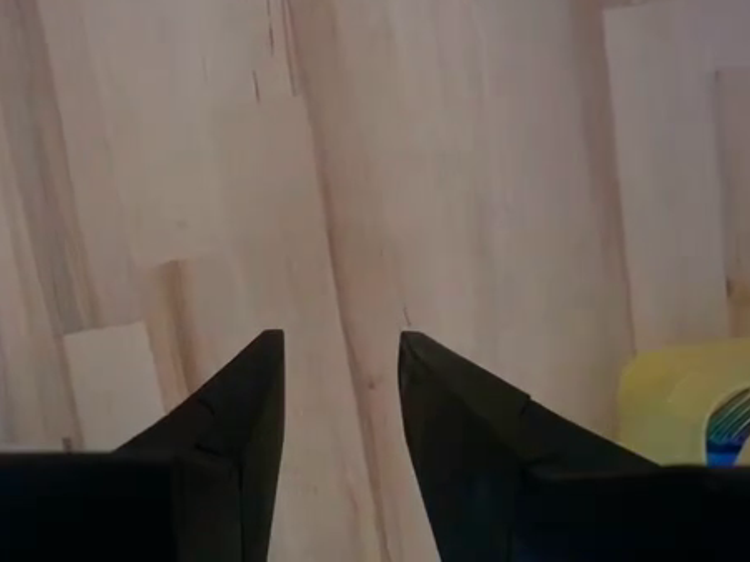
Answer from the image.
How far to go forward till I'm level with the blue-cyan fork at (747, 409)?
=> 12.4 centimetres
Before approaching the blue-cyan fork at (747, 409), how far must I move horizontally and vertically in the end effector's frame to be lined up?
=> right: 20.3 centimetres and down: 9.7 centimetres
